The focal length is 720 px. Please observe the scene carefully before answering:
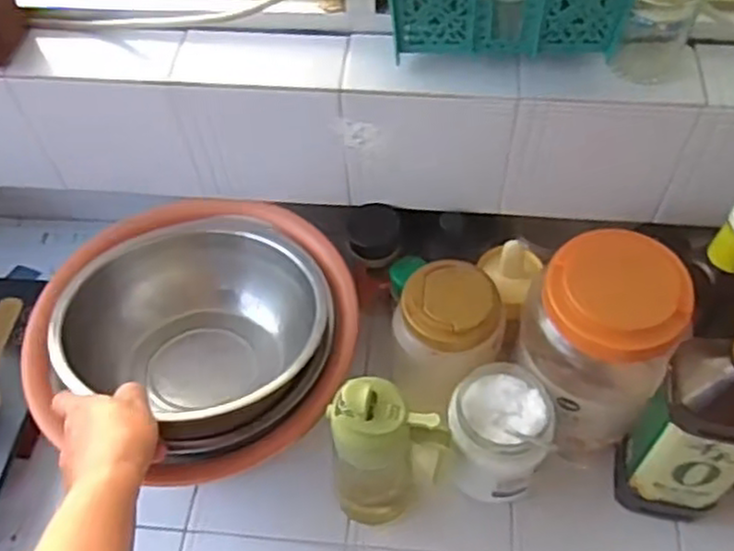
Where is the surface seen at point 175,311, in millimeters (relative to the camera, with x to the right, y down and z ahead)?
(-178, 34, 672)

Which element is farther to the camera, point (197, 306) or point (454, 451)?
point (197, 306)

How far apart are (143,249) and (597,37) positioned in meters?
0.423

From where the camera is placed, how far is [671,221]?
0.690m

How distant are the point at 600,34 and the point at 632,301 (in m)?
0.214

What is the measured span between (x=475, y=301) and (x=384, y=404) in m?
0.142

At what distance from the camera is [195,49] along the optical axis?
640 mm

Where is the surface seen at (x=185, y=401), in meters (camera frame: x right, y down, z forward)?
(-0.173, 0.120, 0.692)

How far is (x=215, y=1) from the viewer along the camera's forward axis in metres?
0.648

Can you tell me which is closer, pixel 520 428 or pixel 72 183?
pixel 520 428

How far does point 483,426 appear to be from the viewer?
61.3cm

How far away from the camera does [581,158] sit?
64.8 cm

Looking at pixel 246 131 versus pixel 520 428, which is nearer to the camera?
pixel 520 428

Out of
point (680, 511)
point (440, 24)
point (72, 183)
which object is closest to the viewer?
point (440, 24)

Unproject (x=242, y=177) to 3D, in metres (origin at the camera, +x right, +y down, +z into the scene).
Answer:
(-0.122, -0.096, 0.707)

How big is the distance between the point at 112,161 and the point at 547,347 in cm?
46.0

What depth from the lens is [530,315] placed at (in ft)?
2.077

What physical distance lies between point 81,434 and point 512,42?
17.24 inches

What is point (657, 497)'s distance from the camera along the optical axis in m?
0.616

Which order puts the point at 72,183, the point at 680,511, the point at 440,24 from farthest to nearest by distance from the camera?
the point at 72,183 → the point at 680,511 → the point at 440,24

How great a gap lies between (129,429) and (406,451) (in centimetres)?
22.1

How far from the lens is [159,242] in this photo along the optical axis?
2.125 feet

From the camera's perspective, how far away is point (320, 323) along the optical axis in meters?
0.626
